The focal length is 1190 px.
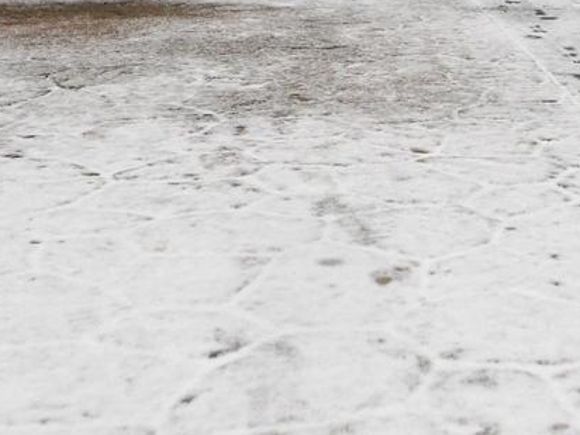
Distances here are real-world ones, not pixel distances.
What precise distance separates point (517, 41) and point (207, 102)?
6.87 ft

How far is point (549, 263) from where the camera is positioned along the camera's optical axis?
3.09 metres

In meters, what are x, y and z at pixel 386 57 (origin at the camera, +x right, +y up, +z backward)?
(0.49, 0.82, -6.09)

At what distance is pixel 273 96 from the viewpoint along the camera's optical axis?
5237 millimetres

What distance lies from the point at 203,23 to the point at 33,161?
324 centimetres

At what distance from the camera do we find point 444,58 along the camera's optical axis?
19.6ft

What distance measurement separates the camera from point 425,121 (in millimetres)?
4686

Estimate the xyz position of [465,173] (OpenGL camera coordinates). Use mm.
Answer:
(583, 144, -3940)

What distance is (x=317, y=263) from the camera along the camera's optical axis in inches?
125

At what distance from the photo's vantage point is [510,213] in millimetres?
3509

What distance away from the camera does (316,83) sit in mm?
5477

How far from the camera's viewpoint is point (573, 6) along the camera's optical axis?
25.6ft

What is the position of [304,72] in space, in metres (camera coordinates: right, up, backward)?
(0.07, 0.70, -5.74)

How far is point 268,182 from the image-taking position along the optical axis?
3931 mm
